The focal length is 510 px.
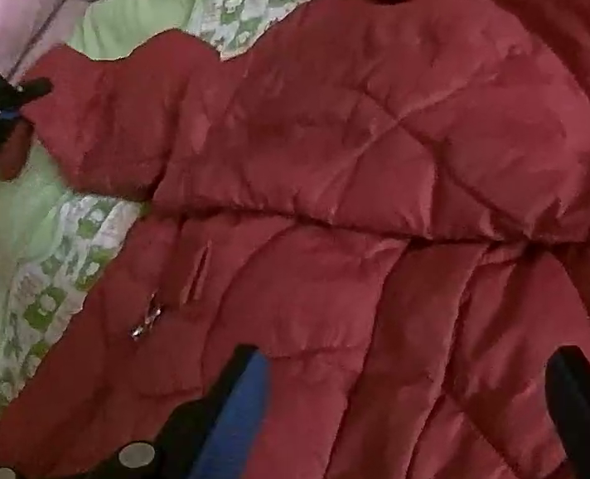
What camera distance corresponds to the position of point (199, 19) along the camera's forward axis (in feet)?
1.92

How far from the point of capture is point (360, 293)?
23.2cm

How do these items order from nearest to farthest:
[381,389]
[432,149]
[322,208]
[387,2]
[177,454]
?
[177,454] → [381,389] → [432,149] → [322,208] → [387,2]

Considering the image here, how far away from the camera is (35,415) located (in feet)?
0.96

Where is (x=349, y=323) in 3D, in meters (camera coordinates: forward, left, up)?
(0.228, -0.024, -0.038)

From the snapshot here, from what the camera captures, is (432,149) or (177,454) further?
(432,149)

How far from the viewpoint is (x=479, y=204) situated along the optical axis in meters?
0.21

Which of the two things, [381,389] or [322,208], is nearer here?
[381,389]

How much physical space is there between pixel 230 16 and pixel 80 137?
229 mm

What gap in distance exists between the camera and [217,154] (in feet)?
1.03

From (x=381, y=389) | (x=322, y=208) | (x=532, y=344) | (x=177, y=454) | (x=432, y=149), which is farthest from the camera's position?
(x=322, y=208)

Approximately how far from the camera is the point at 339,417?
209 millimetres

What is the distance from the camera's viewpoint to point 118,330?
1.030 feet

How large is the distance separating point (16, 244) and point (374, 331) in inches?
19.16

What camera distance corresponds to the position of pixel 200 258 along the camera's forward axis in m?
0.29

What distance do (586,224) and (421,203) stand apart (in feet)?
0.25

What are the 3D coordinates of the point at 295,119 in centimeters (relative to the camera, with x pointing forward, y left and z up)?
(28.6, 0.1, 6.8)

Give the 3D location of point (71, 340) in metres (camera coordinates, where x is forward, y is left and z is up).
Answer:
(0.325, 0.157, -0.069)

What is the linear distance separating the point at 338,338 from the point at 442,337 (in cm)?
4.9

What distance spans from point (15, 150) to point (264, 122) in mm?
302

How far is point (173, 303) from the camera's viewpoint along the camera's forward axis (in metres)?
0.29
